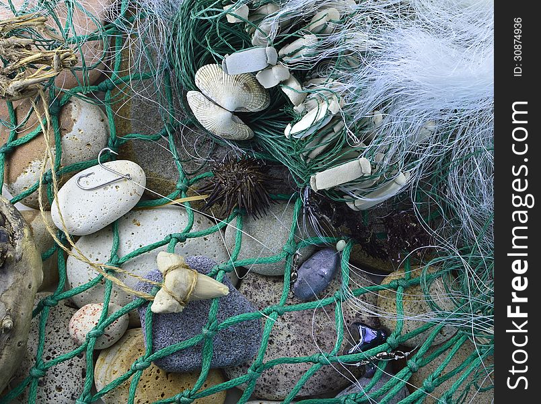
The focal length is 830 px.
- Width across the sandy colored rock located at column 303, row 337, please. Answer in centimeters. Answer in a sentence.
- From the image, the width of the sandy colored rock located at column 303, row 337 is estimated at 10.8 cm.
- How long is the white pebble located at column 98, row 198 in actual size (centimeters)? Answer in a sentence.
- The span of the white pebble located at column 98, row 198 along its longest direction is 7.3 cm.
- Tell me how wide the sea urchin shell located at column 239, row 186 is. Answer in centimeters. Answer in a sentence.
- The real-world width of the sea urchin shell located at column 239, row 186 is close to 5.0 cm.
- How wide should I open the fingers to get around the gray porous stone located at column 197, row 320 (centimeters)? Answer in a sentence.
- For the gray porous stone located at column 197, row 320, the width is 8.8 cm.
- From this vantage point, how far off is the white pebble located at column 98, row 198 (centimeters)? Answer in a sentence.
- Looking through the camera, the white pebble located at column 98, row 198 is about 59.5 cm away.
